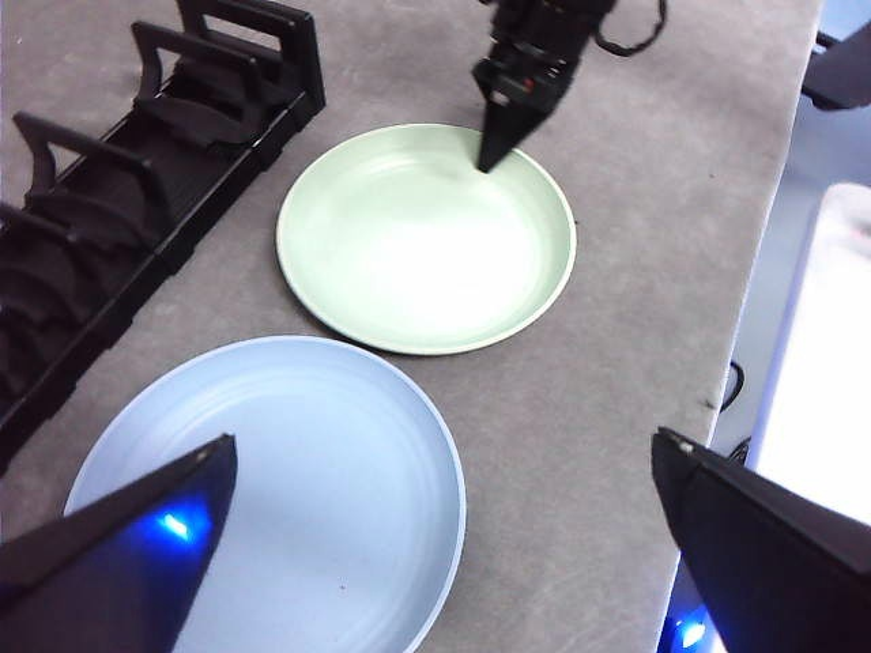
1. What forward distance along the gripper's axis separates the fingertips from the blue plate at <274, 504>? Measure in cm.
16.6
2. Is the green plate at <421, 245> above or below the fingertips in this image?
above
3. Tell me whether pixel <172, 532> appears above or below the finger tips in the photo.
below
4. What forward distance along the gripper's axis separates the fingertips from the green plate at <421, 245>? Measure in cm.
31.5
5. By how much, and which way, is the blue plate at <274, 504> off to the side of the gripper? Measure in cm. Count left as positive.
+9.3
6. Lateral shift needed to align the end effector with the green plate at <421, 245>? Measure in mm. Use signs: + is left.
+18
